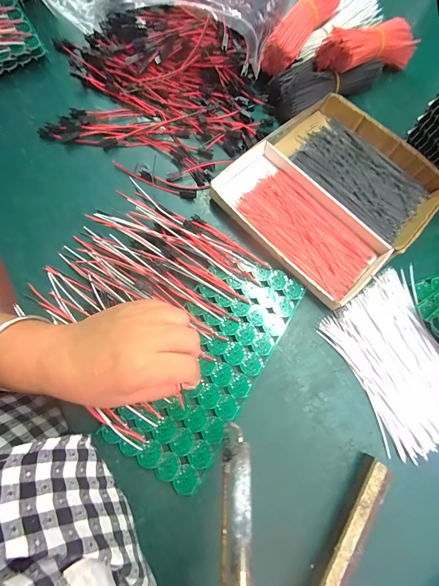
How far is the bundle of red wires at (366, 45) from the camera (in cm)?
35.8
